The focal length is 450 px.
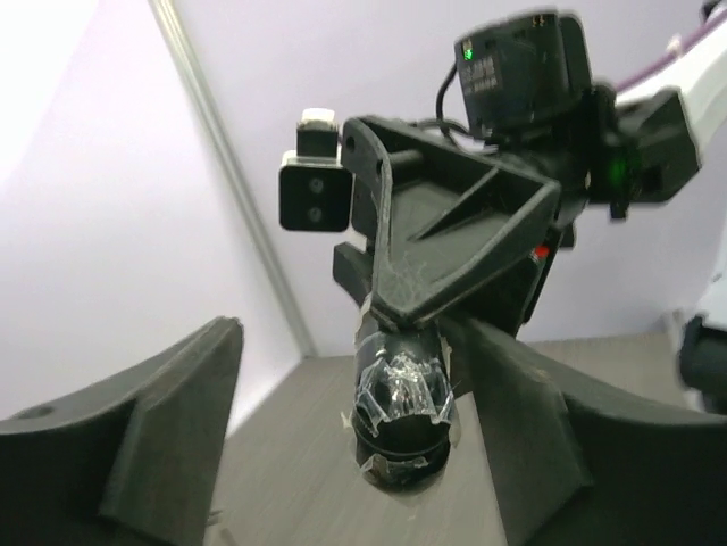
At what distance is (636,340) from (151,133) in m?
0.89

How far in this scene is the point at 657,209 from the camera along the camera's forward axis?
0.65 metres

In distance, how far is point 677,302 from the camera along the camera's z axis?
27.01 inches

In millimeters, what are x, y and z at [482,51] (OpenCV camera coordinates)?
(62, -117, 233)

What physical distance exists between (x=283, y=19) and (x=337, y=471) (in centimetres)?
74.4

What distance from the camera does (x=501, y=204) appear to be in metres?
0.17

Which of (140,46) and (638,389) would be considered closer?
(638,389)

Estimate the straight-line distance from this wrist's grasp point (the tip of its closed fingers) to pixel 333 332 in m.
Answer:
0.88

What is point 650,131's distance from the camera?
0.25 metres

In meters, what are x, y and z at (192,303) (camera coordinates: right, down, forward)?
(-0.320, 0.051, 0.827)

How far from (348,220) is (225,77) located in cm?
74.6

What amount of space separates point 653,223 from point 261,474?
69.9 centimetres

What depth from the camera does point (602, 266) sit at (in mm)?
708

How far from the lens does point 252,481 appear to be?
665 millimetres

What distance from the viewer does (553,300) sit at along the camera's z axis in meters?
0.76

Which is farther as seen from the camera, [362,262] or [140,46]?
[140,46]

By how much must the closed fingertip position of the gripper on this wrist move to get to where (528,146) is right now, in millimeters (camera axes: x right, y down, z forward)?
(94, -90, 96)

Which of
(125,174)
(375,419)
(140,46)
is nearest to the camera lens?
(375,419)

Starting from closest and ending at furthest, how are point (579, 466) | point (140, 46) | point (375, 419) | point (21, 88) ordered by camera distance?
point (579, 466) → point (375, 419) → point (21, 88) → point (140, 46)

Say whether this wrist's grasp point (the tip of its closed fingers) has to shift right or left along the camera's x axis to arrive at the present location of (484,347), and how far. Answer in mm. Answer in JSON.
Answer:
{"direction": "right", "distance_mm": 38}

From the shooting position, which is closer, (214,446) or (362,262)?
(214,446)

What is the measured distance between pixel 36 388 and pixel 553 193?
2.291ft

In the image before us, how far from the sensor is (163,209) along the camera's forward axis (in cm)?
80.4

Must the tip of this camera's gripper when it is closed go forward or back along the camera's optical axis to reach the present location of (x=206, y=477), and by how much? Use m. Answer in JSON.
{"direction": "back", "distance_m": 0.033}

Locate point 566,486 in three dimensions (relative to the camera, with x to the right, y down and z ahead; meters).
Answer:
(0.036, 0.038, 0.080)

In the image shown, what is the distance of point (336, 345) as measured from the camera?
3.370 ft

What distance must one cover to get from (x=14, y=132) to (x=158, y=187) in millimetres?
223
